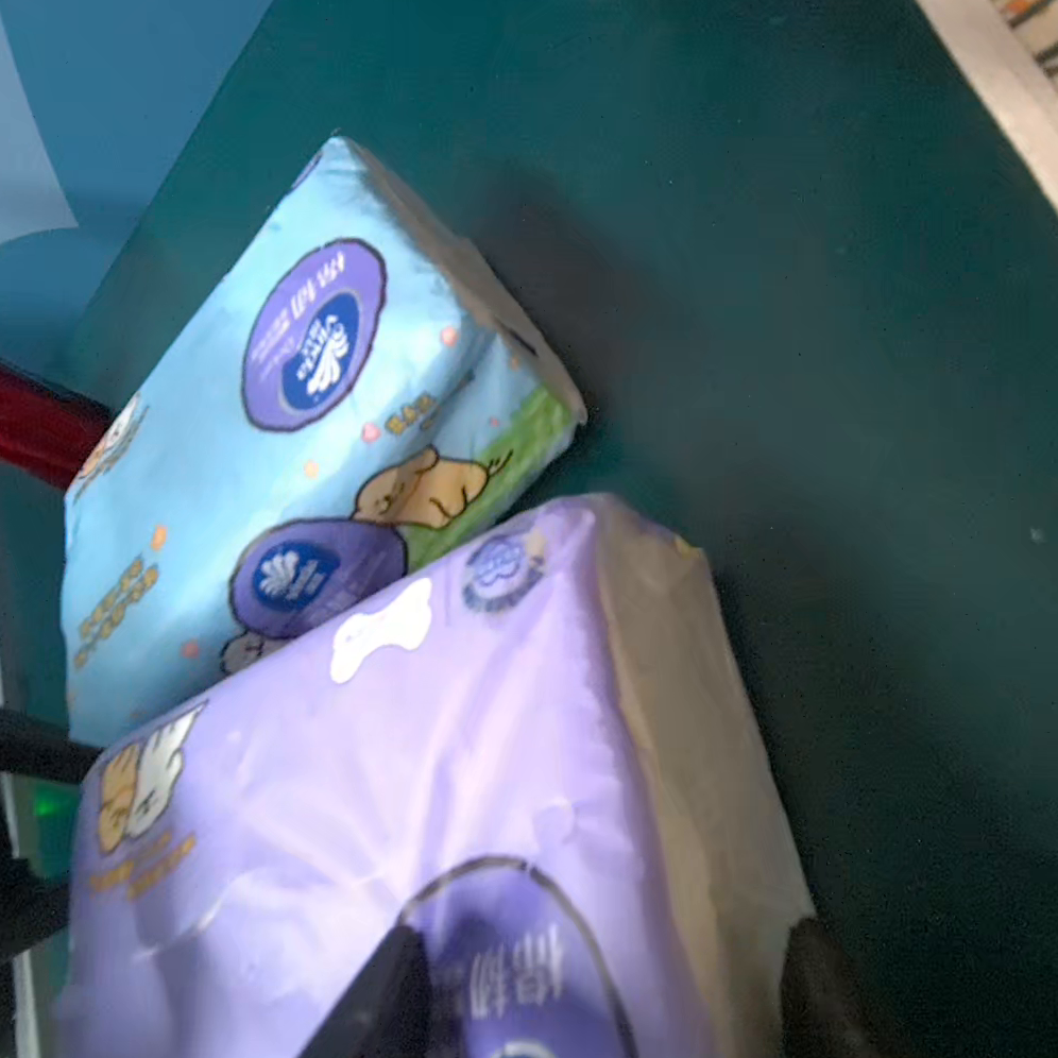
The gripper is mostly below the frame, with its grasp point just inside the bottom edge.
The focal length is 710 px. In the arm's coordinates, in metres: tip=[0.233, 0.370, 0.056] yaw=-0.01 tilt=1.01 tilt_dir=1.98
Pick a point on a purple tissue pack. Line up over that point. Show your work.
Purple tissue pack: pixel (485, 765)
Going straight down, the gripper lands at: (589, 988)
Error right in the image ≈ -0.005 m
Error up in the image ≈ 0.025 m
Image right, in the arm's axes = (cos(yaw), sin(yaw)) = (cos(-0.01), sin(-0.01)) = (1.000, -0.010)
Image up, in the arm's axes = (-sin(yaw), cos(yaw)) = (0.010, 1.000)
Move = error right × image right + error up × image up = -0.005 × (1.000, -0.010) + 0.025 × (0.010, 1.000) = (-0.005, 0.025) m
Goal = tip + move = (0.233, 0.370) + (-0.005, 0.025) = (0.228, 0.395) m
Distance to move = √((-0.005)² + 0.025²) = 0.025 m
Already lined up (within 0.02 m)? 0.025 ≥ 0.02, so no
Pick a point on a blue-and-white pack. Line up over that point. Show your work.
Blue-and-white pack: pixel (358, 402)
Going straight down, the gripper lands at: (589, 988)
Error right in the image ≈ -0.051 m
Error up in the image ≈ 0.101 m
Image right, in the arm's axes = (cos(yaw), sin(yaw)) = (cos(-0.01), sin(-0.01)) = (1.000, -0.010)
Image up, in the arm's axes = (-sin(yaw), cos(yaw)) = (0.010, 1.000)
Move = error right × image right + error up × image up = -0.051 × (1.000, -0.010) + 0.101 × (0.010, 1.000) = (-0.050, 0.102) m
Goal = tip + move = (0.233, 0.370) + (-0.050, 0.102) = (0.183, 0.472) m
Distance to move = √((-0.050)² + 0.102²) = 0.114 m
Already lined up (within 0.02 m)? 0.114 ≥ 0.02, so no
